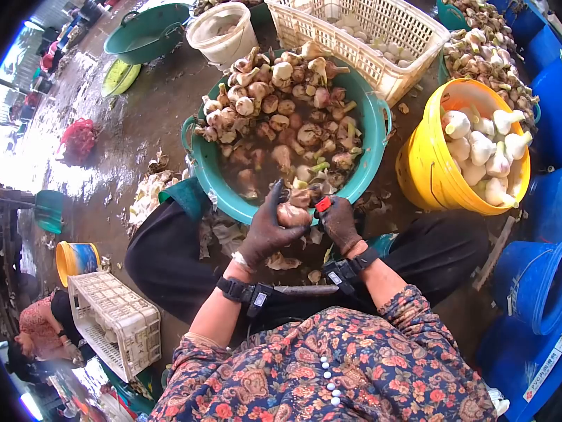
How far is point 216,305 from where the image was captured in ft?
1.05

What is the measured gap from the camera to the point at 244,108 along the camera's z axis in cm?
53.7

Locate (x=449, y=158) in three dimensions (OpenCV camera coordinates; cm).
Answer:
(29.4, -9.5, 28.8)

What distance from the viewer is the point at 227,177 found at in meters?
0.65

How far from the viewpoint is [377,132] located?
50.2 cm

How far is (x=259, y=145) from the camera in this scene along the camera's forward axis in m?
0.63

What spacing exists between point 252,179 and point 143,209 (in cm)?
43.5

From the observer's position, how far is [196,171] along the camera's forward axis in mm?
590

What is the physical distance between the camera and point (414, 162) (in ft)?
1.49

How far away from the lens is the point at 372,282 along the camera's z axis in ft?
1.09

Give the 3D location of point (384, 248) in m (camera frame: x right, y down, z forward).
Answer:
(0.233, 0.085, 0.447)

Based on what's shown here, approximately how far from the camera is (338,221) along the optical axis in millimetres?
357

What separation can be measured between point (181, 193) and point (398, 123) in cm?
73.8

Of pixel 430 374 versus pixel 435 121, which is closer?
pixel 430 374

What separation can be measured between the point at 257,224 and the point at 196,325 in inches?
8.27

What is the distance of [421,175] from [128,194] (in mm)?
1222

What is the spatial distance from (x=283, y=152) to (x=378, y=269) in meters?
0.42

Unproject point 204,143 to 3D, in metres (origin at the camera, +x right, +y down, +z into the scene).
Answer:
(-0.237, -0.205, 0.614)

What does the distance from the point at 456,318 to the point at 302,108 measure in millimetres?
926
